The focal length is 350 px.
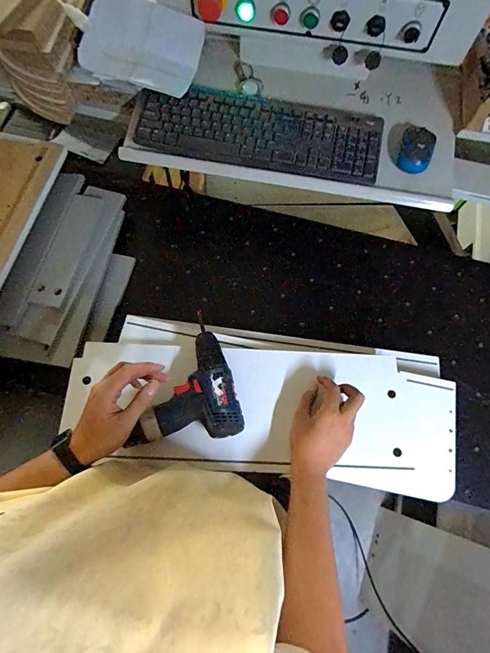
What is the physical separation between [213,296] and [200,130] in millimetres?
300

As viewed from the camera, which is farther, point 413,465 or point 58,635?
point 413,465

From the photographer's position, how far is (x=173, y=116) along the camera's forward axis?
2.069ft

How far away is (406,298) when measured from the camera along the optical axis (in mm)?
732

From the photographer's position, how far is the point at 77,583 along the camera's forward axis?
0.253m

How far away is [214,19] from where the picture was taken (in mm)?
618

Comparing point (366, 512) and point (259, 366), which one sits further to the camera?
point (366, 512)

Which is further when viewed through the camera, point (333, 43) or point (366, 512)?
point (366, 512)

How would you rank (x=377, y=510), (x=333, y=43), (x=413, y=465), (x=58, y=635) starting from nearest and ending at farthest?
(x=58, y=635) < (x=413, y=465) < (x=333, y=43) < (x=377, y=510)

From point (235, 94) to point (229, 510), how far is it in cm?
69.3

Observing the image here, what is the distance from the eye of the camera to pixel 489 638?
84.5 cm

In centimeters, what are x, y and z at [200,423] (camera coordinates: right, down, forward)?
(-6.9, 15.1, 55.0)

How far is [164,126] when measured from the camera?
629 millimetres

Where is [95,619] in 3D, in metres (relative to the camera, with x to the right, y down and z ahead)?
(-0.095, 0.186, 0.224)

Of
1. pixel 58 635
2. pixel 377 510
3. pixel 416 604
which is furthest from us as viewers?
pixel 377 510

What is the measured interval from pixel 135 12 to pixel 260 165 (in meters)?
0.346

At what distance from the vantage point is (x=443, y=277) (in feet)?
2.424

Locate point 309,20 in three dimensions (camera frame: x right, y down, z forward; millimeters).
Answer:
(109, -516, 595)

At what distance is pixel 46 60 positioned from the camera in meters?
0.610

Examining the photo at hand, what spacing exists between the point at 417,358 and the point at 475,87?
495mm

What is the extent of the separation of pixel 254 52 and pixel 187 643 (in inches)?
33.10

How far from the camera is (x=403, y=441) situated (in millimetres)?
569

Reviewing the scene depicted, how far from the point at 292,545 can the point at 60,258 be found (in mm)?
610
